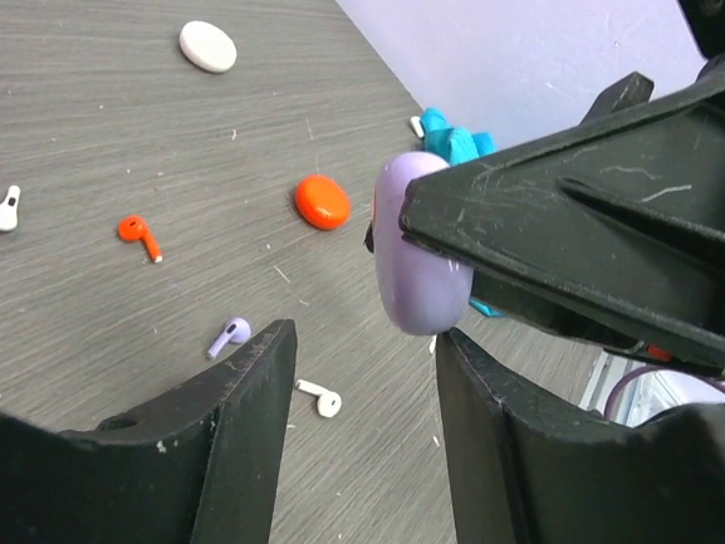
Would you say the point at column 16, row 289 or the point at column 721, row 500 is farther from the camera?
The point at column 16, row 289.
The point at column 16, row 289 to the point at column 119, row 333, how far? Give it in inches.
2.1 inches.
Tell me how far into the scene the point at column 119, row 333 sits, measured from the camera. Give it in inches.
10.8 inches.
Between the point at column 520, row 112 and the point at column 11, row 147, which is nearer the lens?
The point at column 11, row 147.
Which one is farther, camera-wise: the point at column 83, row 67 or the point at column 132, row 16?
The point at column 132, row 16.
In three-dimensional space, how far apart are the point at column 132, row 16 and the point at column 11, row 147? Give it in inches.
7.5 inches.
